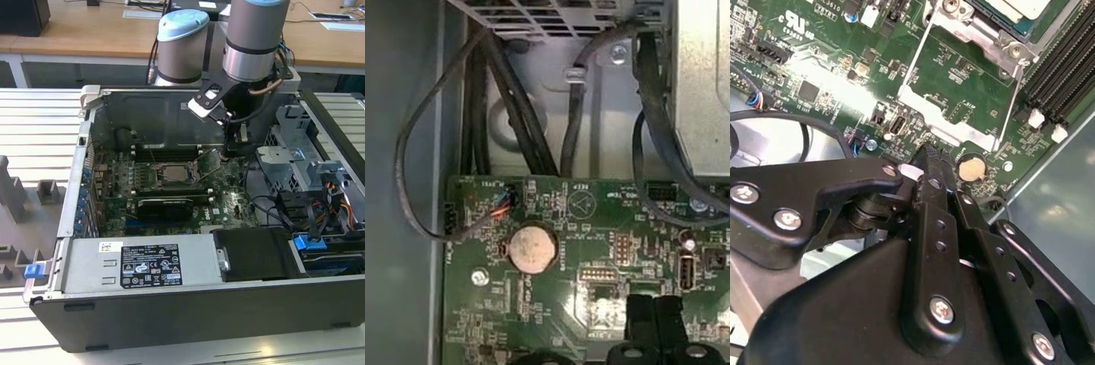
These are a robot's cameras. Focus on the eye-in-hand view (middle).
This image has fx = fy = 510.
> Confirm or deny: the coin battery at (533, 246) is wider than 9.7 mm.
yes
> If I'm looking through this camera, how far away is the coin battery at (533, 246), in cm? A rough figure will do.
about 21 cm
